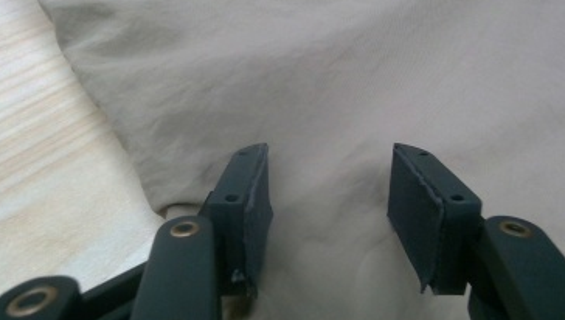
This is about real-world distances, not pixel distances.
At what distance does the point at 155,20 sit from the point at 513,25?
0.167 meters

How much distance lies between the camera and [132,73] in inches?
4.33

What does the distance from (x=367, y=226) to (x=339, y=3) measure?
10.0cm

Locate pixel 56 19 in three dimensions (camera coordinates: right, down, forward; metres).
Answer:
(-0.076, -0.047, 0.115)

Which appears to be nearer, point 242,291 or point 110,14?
point 242,291

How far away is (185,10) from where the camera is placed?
0.425 ft

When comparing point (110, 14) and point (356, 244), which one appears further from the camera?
point (110, 14)

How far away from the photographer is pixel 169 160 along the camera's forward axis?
0.098 meters

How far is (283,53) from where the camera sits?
4.78 inches

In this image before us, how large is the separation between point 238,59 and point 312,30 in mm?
35

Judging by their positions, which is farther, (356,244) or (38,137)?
(38,137)

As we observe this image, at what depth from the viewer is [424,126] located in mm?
118

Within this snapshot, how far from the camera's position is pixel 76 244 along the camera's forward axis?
0.339ft

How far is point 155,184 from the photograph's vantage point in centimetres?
9.5

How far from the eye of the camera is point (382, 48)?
0.436 ft

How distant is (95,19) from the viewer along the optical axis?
0.384ft

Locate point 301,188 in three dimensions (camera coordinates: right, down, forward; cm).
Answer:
(0.6, 0.8, 9.9)

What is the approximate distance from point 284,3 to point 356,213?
0.095m

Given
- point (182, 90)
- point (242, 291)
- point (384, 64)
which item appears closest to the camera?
point (242, 291)

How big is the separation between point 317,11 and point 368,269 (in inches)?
4.16

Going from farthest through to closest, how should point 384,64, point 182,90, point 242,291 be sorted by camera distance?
1. point 384,64
2. point 182,90
3. point 242,291

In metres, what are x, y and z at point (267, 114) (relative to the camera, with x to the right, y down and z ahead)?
(-0.005, -0.015, 0.109)

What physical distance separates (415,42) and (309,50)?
5.0cm
